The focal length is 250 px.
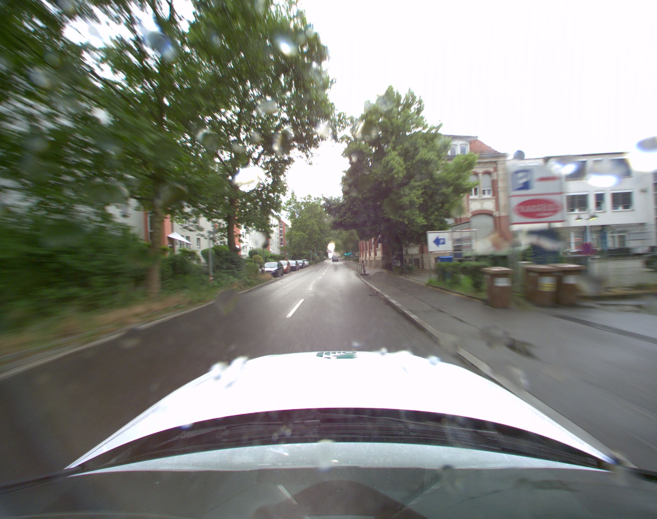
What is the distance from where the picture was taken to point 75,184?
6.27 meters

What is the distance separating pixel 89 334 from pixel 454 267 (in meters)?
10.7

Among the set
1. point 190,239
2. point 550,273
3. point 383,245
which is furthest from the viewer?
point 190,239

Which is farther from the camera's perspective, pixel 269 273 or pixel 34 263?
pixel 269 273

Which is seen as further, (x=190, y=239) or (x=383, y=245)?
(x=190, y=239)

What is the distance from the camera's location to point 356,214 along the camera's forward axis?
1823 centimetres

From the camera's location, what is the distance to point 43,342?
14.4 ft

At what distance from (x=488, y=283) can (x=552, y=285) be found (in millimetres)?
1596

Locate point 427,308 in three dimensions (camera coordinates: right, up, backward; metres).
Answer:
(2.72, -1.43, -7.10)

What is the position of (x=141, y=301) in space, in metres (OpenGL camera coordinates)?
(-6.28, -1.39, -8.05)

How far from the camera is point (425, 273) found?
1810cm

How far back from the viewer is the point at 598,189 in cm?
2332

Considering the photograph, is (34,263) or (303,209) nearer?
(34,263)

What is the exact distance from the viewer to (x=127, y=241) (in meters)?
7.38

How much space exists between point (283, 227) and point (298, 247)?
20721 millimetres

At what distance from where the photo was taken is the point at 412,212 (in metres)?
15.0

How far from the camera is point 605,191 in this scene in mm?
23307

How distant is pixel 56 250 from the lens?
555cm

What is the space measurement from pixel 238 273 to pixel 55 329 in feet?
30.6

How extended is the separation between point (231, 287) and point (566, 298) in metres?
12.7

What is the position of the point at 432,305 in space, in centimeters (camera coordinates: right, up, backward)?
(297, -140, -737)

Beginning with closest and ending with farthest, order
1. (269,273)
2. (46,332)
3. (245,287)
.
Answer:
(46,332), (245,287), (269,273)

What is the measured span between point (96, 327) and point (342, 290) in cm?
881
